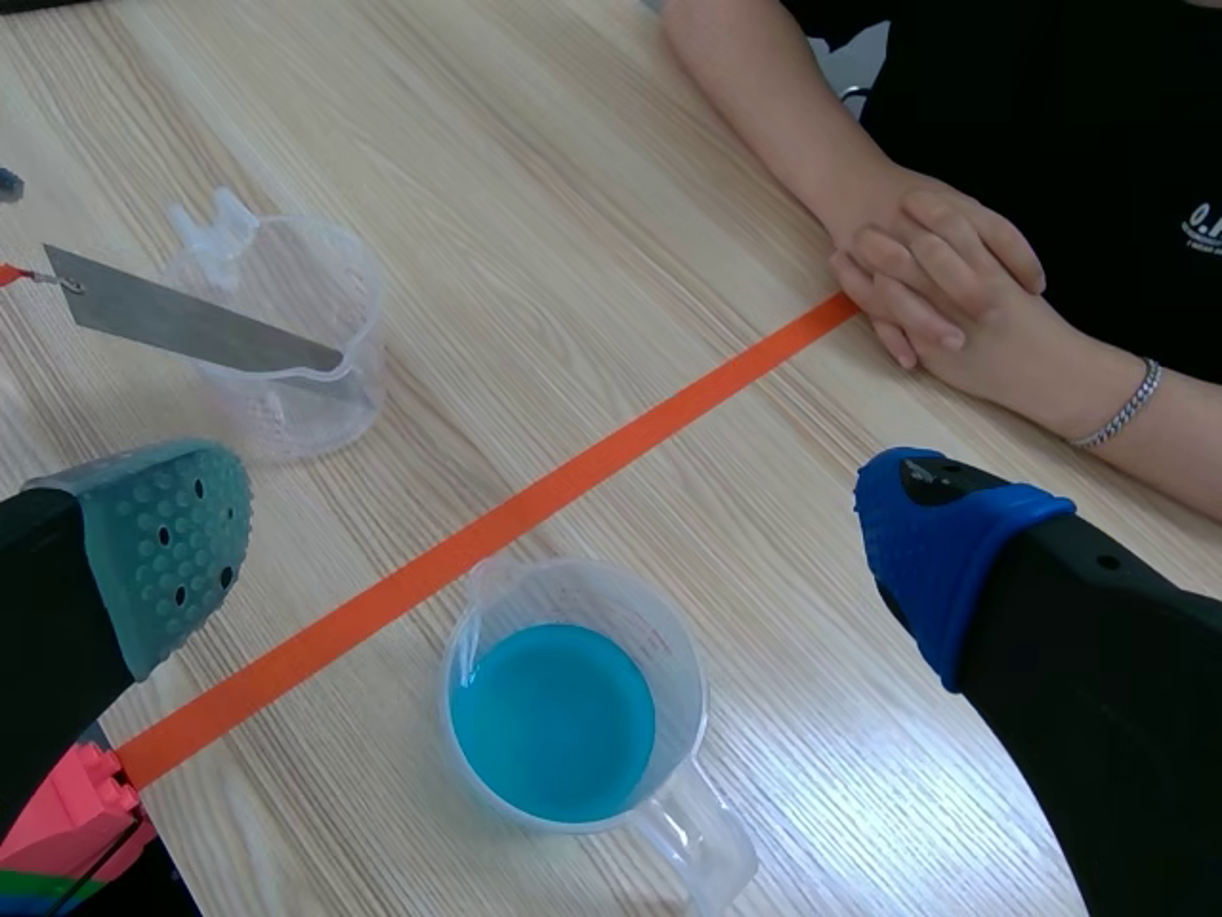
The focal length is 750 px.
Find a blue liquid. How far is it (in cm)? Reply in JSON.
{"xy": [554, 715], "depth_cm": 31.8}
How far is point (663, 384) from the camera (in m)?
0.44
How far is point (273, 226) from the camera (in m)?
0.34
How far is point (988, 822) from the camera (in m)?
0.34
